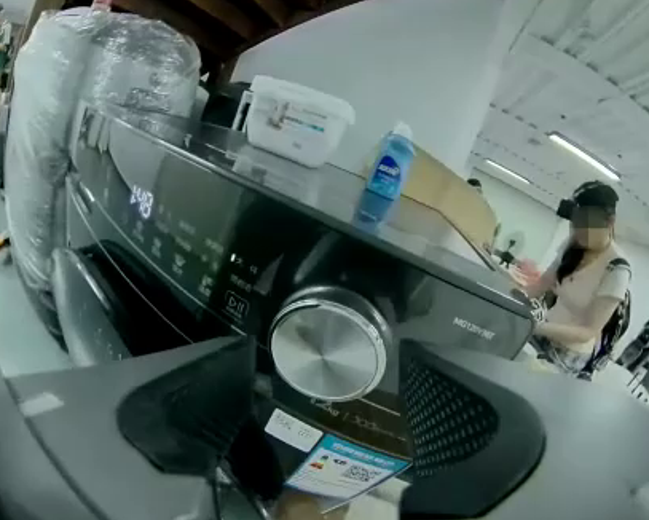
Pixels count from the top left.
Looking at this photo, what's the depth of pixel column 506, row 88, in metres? 2.229
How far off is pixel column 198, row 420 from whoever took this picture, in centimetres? 6.4
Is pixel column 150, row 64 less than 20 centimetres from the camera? no
